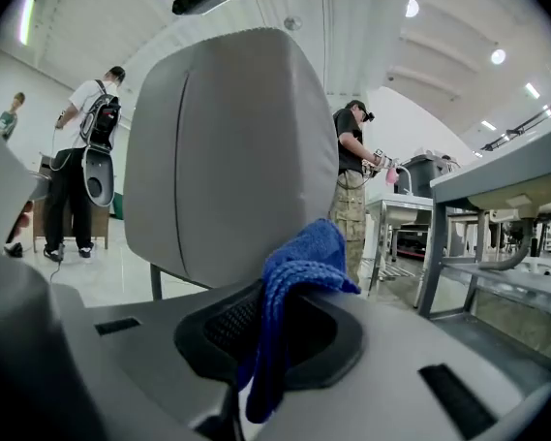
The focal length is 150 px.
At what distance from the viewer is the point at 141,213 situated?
225mm

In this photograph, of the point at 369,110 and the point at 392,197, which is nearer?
the point at 392,197

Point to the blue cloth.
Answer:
(300, 260)

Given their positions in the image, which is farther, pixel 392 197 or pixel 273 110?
pixel 392 197

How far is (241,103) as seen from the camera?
0.145m

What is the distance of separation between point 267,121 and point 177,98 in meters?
0.160

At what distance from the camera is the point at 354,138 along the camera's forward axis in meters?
0.893

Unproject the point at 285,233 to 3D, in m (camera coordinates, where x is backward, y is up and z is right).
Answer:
(-0.173, -0.015, 0.011)

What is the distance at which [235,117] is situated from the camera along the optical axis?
150 millimetres

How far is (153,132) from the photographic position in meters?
0.178

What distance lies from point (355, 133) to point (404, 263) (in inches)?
46.61

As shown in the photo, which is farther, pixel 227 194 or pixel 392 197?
pixel 392 197

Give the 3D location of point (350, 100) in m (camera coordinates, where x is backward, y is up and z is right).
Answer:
(-1.986, 2.163, 1.361)

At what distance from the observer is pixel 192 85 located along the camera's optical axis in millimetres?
148

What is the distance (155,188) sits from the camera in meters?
0.201

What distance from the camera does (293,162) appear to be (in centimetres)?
15.3

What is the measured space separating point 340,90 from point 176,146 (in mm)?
3096
